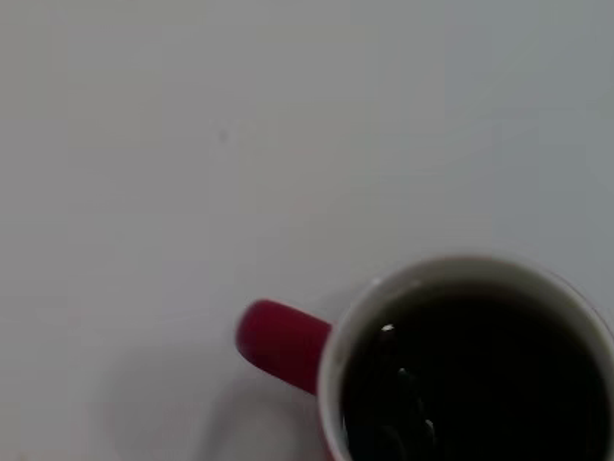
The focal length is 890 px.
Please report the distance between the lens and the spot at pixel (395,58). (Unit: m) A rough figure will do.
0.39 m

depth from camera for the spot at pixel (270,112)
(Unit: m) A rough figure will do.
0.39 m

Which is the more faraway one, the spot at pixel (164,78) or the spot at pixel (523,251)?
The spot at pixel (164,78)

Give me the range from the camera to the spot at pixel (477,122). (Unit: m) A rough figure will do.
0.37 m

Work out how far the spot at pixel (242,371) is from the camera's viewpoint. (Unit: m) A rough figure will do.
0.35 m

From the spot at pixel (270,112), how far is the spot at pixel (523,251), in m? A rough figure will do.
0.12 m

